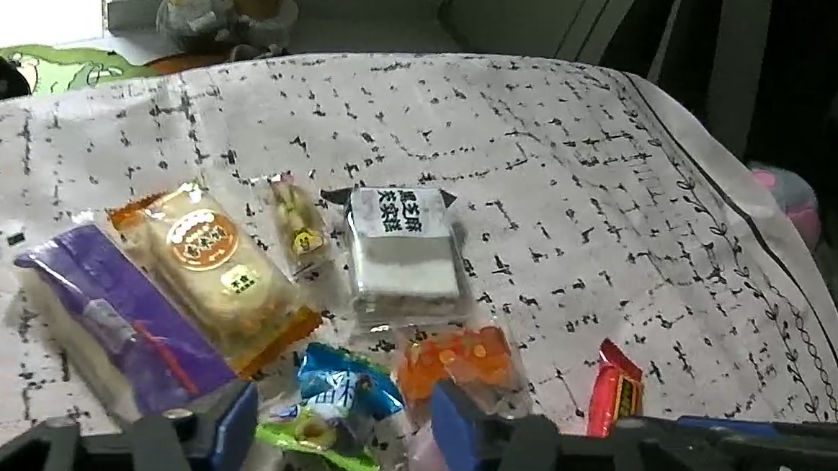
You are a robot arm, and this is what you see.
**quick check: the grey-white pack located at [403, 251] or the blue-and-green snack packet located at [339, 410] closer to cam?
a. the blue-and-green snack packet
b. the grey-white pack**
a

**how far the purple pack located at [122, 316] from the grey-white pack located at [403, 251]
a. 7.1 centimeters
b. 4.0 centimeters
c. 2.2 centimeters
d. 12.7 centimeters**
d

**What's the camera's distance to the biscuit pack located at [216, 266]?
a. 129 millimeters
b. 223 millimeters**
b

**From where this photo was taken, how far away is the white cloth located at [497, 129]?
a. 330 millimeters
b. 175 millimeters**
a

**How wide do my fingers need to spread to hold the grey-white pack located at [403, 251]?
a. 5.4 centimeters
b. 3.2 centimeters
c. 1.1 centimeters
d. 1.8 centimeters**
a

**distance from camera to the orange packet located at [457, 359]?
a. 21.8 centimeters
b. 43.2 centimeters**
a

